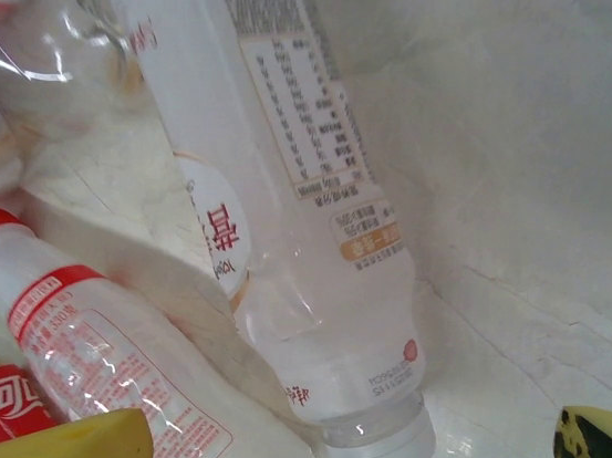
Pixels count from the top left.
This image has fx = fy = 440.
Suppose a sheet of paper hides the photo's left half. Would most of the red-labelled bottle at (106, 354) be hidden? yes
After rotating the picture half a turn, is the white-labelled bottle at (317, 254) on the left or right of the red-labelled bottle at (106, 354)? left
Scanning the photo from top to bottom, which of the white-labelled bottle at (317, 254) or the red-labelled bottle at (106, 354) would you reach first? the white-labelled bottle
